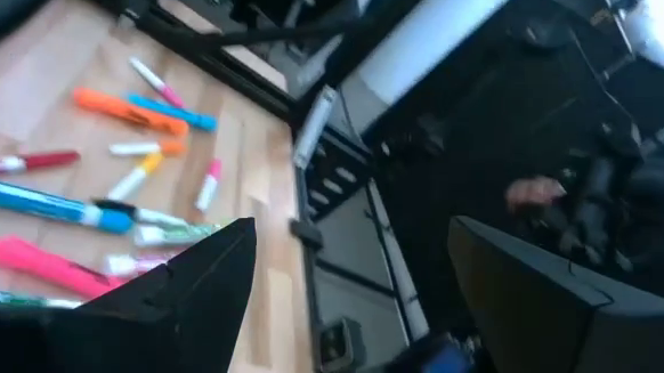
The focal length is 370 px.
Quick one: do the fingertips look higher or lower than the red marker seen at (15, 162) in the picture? The fingertips are lower in the picture.
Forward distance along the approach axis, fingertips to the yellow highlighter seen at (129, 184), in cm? Approximately 23.6cm.
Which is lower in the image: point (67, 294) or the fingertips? In the image, point (67, 294) appears lower than the fingertips.
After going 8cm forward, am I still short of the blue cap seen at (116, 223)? yes
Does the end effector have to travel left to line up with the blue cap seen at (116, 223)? yes
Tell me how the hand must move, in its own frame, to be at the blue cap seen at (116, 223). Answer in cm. Shift 19.0cm left, 9.6cm down and 18.7cm forward.
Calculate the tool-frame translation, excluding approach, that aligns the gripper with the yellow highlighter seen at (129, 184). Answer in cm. Move the gripper 20.0cm left and 7.9cm down.
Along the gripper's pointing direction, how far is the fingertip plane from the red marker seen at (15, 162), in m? About 0.181m along the axis.
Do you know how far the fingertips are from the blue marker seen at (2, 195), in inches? About 11.5in.
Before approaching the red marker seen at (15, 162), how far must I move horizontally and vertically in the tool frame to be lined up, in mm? You'd move 258mm left and 39mm down.
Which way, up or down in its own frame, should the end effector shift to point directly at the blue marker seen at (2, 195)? Shift down.
